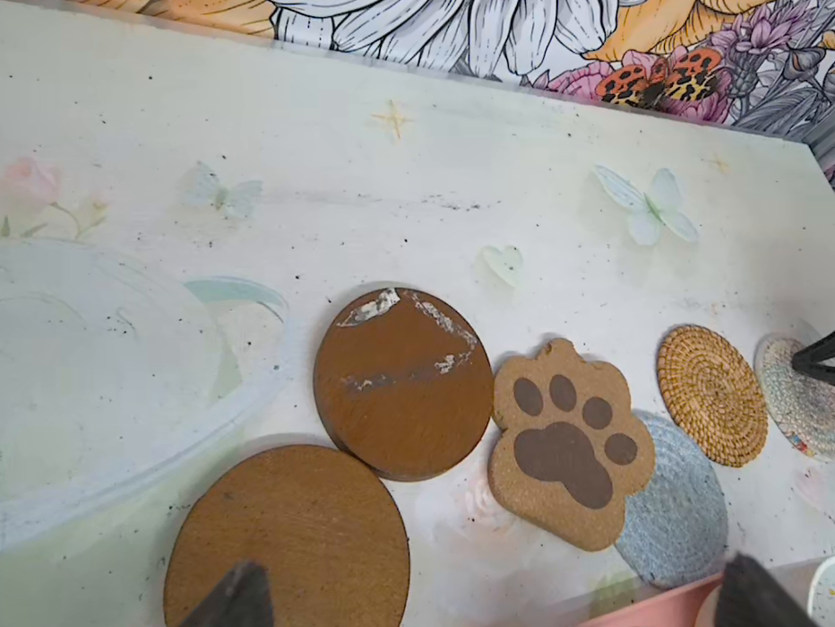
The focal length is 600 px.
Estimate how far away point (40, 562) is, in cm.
25.1
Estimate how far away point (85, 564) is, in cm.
25.7
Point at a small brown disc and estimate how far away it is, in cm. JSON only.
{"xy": [301, 514], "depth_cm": 29.6}
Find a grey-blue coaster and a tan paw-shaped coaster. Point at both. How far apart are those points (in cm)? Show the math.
Grey-blue coaster: pixel (672, 544), depth ≈ 39.4 cm
Tan paw-shaped coaster: pixel (576, 455), depth ≈ 38.7 cm
Difference in the image plane ≈ 8.6 cm
Depth difference = 39.4 - 38.7 = 0.7 cm
Distance = √(difference in the image plane² + depth difference²) = √(8.6² + 0.7²) = 8.6 cm
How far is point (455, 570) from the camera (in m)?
0.328
